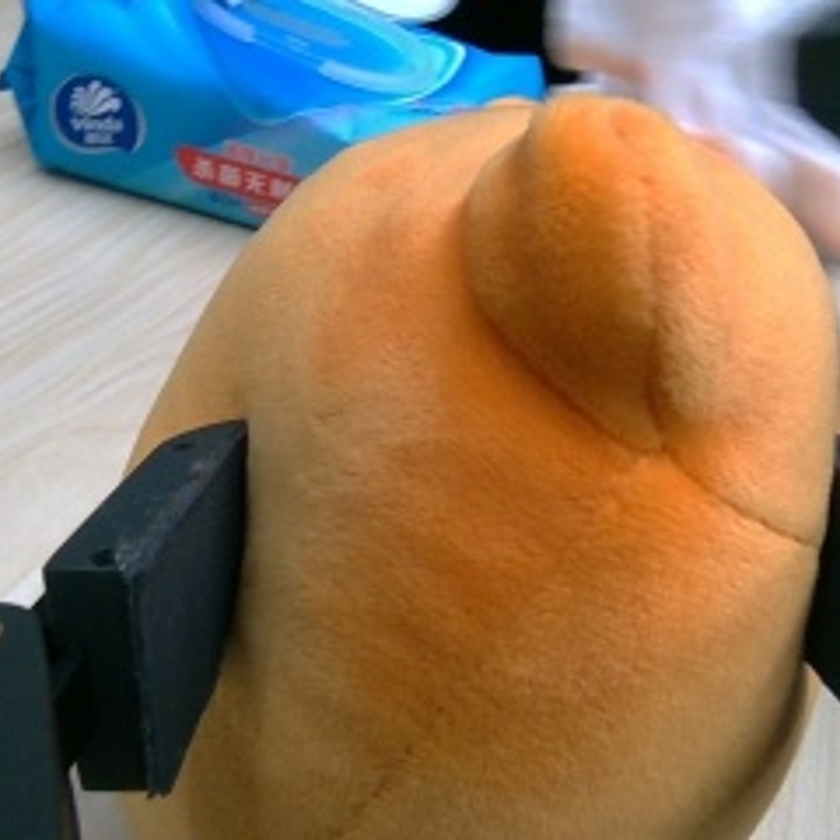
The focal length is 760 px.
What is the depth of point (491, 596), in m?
0.069
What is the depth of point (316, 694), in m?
0.074
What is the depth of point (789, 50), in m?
0.098
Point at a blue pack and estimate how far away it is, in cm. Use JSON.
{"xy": [194, 99], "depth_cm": 26.8}
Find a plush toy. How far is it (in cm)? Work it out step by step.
Location: (516, 341)
Endpoints: (249, 464), (827, 475)
Size in the image = sqrt((827 - 249)^2 + (475 - 464)^2) = 578 px
True size: about 5.9 cm
Depth = focal length * true size / size in the image = 760 * 5.9 / 578 = 7.8 cm
